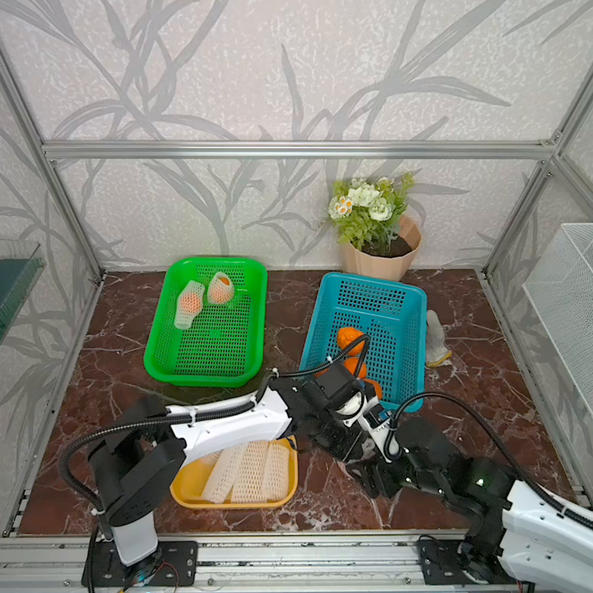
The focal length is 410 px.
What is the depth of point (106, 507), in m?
0.46
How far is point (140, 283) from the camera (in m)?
1.21
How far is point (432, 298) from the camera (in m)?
1.18
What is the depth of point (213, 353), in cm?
103.8
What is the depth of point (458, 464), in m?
0.62
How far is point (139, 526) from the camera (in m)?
0.56
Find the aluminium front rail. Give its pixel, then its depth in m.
(222, 564), 0.762 m
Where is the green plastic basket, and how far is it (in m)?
(226, 344), 1.054 m
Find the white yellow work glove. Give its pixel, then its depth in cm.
(439, 352), 104.0 cm
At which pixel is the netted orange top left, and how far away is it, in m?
(190, 299), 1.069 m
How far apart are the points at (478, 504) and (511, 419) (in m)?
0.45
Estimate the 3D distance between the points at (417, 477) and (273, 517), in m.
0.30
